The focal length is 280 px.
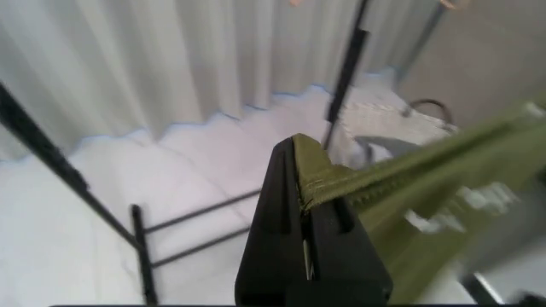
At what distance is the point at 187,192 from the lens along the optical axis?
3.907 ft

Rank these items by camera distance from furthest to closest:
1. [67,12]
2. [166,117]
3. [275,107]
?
[275,107] → [166,117] → [67,12]

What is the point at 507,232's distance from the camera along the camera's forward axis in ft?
3.818

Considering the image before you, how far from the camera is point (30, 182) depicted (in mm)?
1165

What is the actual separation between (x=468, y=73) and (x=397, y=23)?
1.513ft

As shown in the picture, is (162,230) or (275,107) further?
(275,107)

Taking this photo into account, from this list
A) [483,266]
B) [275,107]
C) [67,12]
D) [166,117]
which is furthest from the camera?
[275,107]

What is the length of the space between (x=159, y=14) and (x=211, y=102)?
0.491 metres

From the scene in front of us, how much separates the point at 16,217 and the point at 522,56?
2.170 meters

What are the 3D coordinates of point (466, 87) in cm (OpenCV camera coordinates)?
(96.7, -33.9, 135.8)

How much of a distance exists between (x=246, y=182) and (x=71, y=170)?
721 mm

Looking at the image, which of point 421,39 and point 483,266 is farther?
point 421,39

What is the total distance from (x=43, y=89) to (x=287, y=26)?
3.373 ft

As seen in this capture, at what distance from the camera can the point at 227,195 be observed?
47.06 inches

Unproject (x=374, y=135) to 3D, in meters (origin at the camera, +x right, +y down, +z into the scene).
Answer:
(0.383, -0.075, 1.032)

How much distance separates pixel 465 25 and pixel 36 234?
2065 millimetres

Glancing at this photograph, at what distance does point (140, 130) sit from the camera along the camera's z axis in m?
1.364

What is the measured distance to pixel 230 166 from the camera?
1.290m

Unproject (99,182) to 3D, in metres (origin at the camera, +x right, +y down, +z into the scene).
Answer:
(-0.755, 0.121, 1.189)

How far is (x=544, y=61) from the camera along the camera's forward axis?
1.096 meters

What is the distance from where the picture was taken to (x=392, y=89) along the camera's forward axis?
173.5 centimetres

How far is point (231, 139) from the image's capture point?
139.2 cm

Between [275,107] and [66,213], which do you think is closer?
[66,213]
